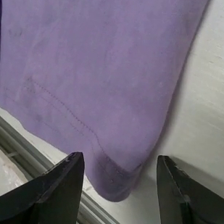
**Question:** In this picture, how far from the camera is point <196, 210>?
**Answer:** 0.076m

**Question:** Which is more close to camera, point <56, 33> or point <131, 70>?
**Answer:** point <131, 70>

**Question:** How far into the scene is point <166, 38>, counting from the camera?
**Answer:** 0.138m

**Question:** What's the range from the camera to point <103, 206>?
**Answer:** 0.198m

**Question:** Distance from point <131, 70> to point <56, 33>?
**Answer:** 0.071m

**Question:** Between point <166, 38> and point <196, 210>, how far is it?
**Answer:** 0.088m

